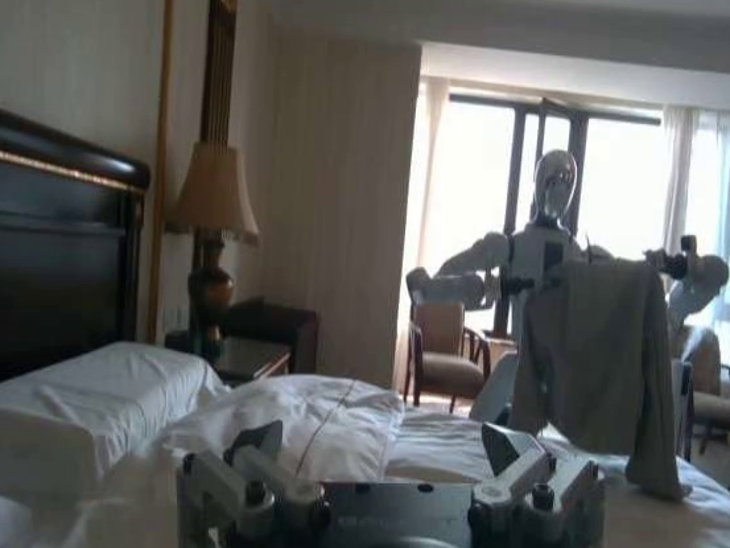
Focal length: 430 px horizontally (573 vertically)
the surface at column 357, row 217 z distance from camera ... 133.3 inches.
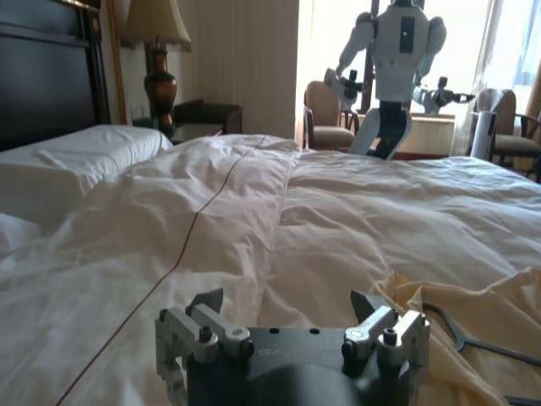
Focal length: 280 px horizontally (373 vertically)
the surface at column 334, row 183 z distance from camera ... 40.7 inches.
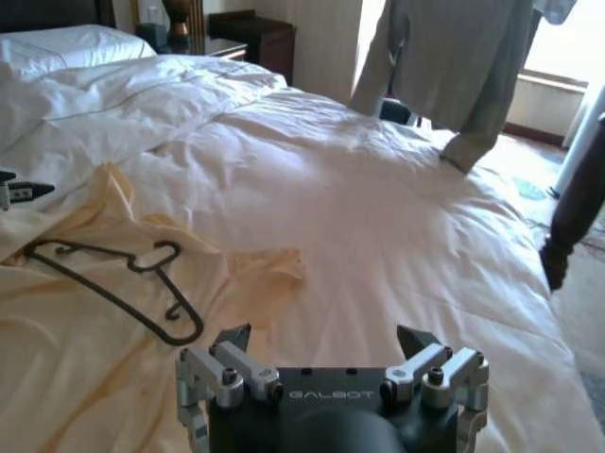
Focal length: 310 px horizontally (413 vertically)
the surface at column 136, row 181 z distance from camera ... 29.1 inches.
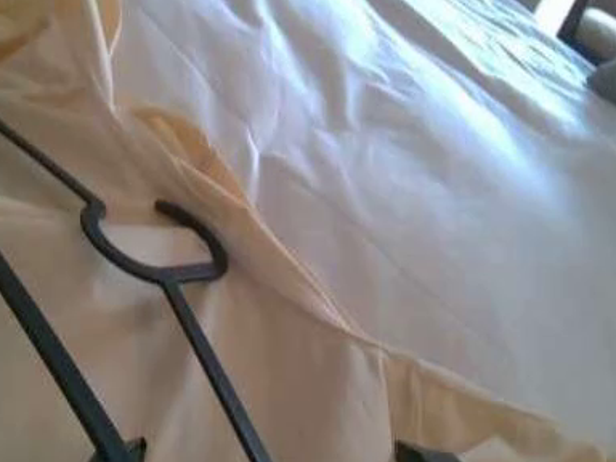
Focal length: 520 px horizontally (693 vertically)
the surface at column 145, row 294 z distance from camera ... 10.5 inches.
